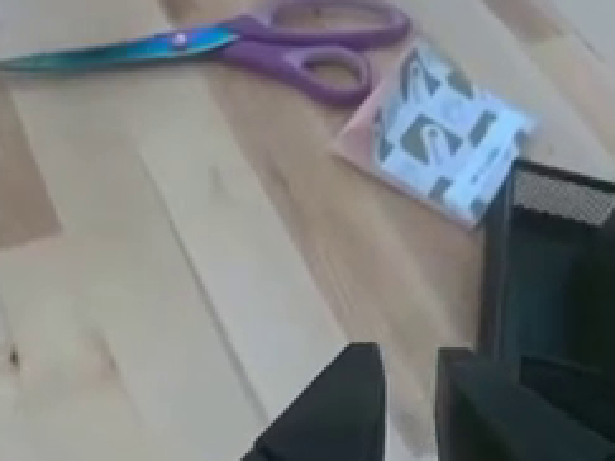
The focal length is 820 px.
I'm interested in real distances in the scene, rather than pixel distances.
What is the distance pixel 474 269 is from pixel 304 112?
0.373 feet

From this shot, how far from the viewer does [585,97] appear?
1.430 feet

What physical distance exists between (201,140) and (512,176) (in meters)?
0.14

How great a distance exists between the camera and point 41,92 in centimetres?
38.8

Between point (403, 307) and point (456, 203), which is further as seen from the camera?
point (456, 203)

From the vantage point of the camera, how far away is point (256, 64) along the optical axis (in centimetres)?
41.1

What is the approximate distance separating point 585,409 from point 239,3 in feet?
0.90

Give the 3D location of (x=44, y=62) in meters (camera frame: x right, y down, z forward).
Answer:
(-0.125, -0.080, 0.396)

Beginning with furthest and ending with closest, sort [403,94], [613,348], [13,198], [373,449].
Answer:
[403,94]
[13,198]
[613,348]
[373,449]

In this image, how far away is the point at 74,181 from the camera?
0.36 m

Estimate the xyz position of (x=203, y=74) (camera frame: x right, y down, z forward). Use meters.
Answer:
(-0.051, -0.077, 0.408)

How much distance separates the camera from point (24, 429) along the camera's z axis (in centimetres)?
29.6

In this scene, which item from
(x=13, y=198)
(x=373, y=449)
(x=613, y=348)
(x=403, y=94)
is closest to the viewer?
(x=373, y=449)

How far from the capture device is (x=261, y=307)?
1.105ft

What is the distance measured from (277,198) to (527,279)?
0.384 ft

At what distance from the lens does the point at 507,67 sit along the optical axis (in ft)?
1.45

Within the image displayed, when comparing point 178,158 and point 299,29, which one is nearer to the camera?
point 178,158

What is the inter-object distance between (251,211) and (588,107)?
0.20 m

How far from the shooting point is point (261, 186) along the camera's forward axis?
37.3cm

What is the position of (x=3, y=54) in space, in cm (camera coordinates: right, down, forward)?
(-14.5, -8.4, 39.8)

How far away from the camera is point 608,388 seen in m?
0.29

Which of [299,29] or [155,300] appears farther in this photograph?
[299,29]

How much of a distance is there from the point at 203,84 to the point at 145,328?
13.5 cm
